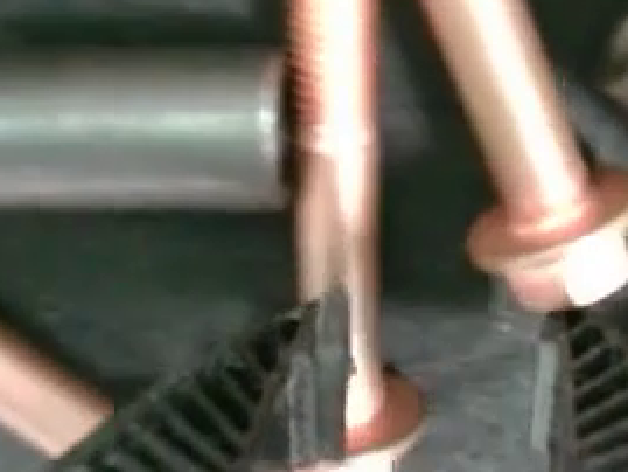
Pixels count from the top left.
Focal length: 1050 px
what's the real distance the copper bolt at 332,106 to the point at 395,248
Measure in cm. Just the number.
=> 2.5
Quick one: the grey sleeve at 113,129 nearer the lens than the point at 201,288?
=> Yes.
how far away is the copper bolt at 332,106 from the camera in this shot
Measure in cm. Just the number.
=> 11.8
Depth of the point at 150,188 from the viewer, in cm? Just the number.
=> 11.6
How far would I have to move to get from the point at 365,424 to the grey sleeve at 113,129 in a straight line, in cm? Just the number.
=> 5.1
